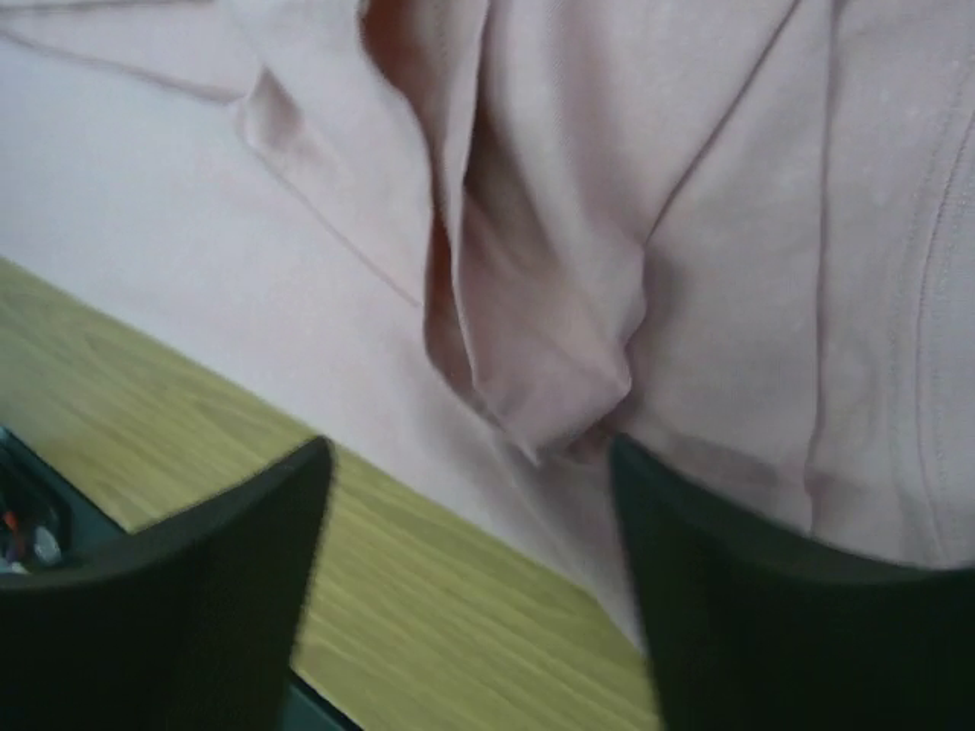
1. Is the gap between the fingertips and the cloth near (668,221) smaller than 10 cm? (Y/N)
Y
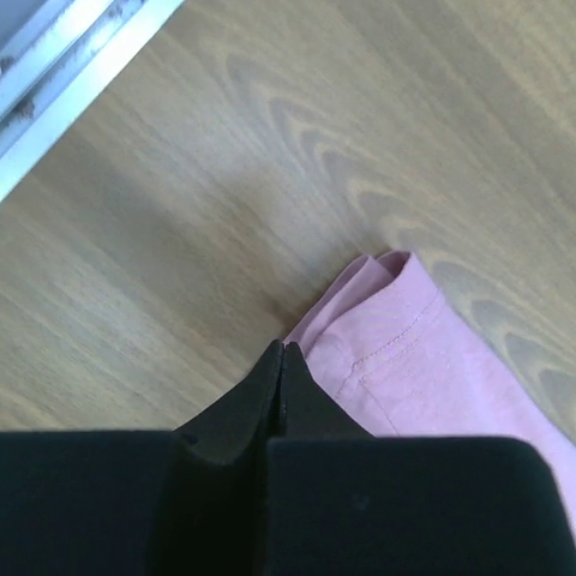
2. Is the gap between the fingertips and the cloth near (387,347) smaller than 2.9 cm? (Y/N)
N
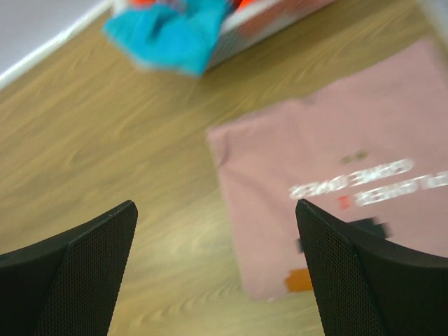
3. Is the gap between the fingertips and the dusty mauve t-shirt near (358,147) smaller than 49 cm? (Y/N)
Y
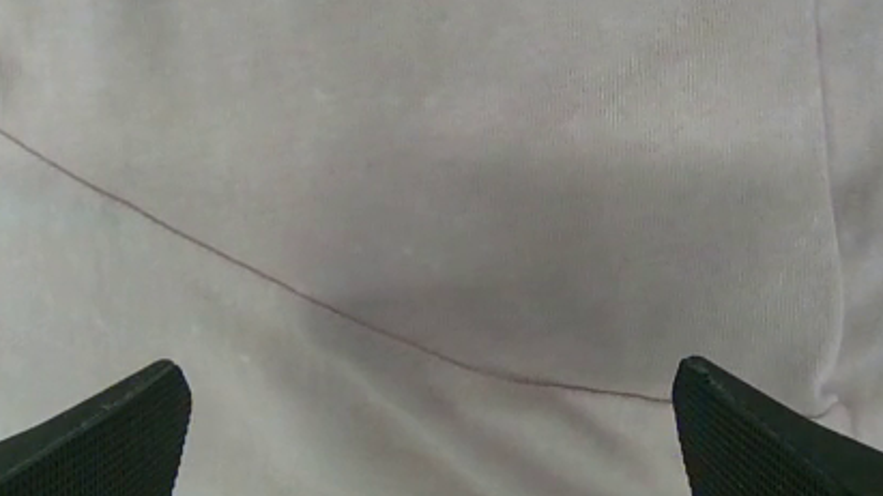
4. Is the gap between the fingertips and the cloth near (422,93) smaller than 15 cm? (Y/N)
Y
